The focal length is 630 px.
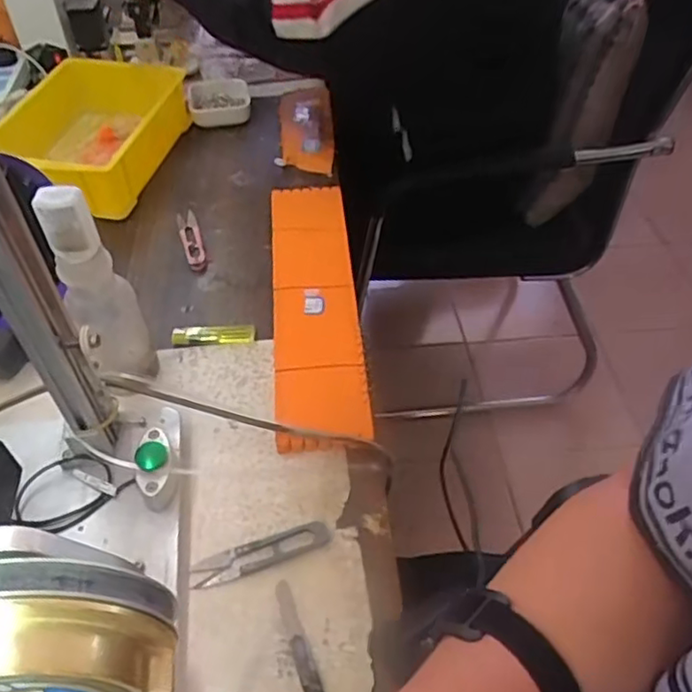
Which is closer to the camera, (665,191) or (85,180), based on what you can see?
(85,180)

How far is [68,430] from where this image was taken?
0.458 metres

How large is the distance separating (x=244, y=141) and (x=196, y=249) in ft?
0.674

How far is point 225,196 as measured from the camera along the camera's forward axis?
73.8cm

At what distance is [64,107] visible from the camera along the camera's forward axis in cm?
82.4

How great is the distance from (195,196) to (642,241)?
1.187 m

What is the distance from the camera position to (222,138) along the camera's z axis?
80.7 centimetres

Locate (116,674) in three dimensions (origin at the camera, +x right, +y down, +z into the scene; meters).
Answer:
(-0.096, 0.137, 0.260)

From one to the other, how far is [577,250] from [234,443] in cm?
78.1

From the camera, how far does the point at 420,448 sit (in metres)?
1.259

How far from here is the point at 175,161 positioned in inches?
30.55

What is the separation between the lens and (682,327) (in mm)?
1545

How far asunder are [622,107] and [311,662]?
0.914m

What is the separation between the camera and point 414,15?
2.205 feet

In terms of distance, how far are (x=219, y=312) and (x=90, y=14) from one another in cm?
47.8

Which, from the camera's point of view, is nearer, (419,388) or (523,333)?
(419,388)

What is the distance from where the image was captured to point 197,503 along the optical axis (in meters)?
0.496

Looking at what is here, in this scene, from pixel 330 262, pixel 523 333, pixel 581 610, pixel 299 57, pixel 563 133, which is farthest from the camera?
pixel 523 333

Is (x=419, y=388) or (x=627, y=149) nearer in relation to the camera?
(x=627, y=149)

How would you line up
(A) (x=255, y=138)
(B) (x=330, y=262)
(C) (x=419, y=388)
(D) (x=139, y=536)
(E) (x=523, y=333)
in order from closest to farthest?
(D) (x=139, y=536) < (B) (x=330, y=262) < (A) (x=255, y=138) < (C) (x=419, y=388) < (E) (x=523, y=333)

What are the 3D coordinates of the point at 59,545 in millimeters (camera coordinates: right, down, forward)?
(-122, 85, 264)

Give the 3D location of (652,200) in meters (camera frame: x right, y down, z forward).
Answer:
(0.697, -0.332, 1.485)

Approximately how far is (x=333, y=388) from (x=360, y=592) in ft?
0.556
